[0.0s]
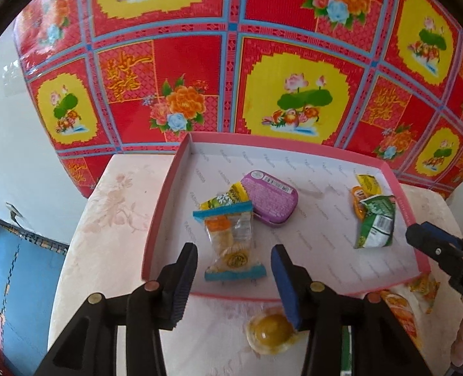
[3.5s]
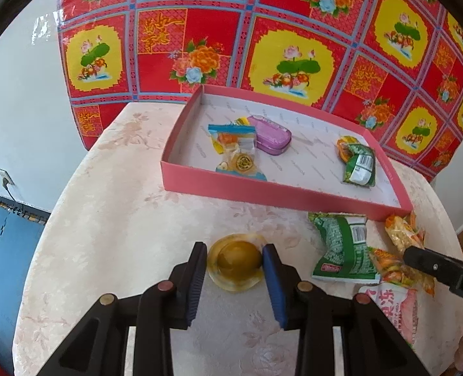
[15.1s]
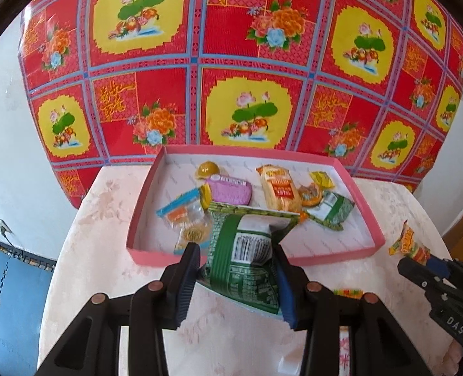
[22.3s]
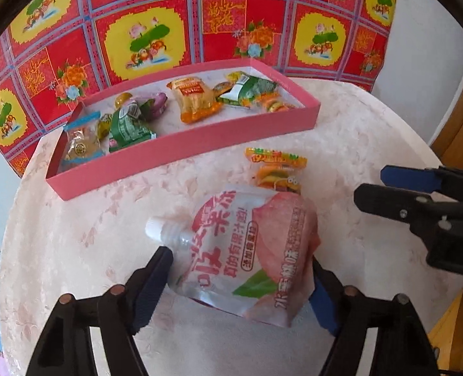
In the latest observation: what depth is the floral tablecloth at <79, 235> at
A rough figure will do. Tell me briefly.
Around 0.12 metres.
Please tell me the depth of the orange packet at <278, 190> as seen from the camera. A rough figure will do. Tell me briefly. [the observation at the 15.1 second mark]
Roughly 0.23 metres from the viewpoint.
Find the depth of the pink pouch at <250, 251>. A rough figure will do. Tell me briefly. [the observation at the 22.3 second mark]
Roughly 0.09 metres from the viewpoint.
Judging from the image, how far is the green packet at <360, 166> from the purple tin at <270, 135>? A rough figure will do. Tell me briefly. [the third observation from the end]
My estimate is 0.11 metres.
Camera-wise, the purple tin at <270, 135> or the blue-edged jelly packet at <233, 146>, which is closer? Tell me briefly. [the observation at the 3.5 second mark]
The blue-edged jelly packet is the nearer one.
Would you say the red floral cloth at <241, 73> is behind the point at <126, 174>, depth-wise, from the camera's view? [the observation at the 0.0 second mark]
No.
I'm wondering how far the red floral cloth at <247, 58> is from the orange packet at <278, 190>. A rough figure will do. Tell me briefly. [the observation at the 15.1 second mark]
It's about 0.16 metres.
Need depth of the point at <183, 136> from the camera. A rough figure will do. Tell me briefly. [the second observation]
0.20 metres.
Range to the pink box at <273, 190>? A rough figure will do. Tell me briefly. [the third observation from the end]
Approximately 0.15 metres.
